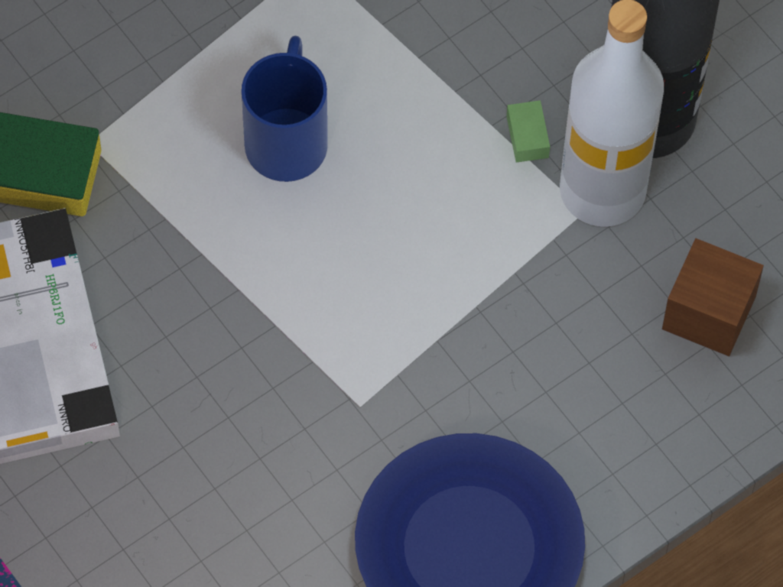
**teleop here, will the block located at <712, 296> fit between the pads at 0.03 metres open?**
no

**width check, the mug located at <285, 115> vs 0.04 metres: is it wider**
yes

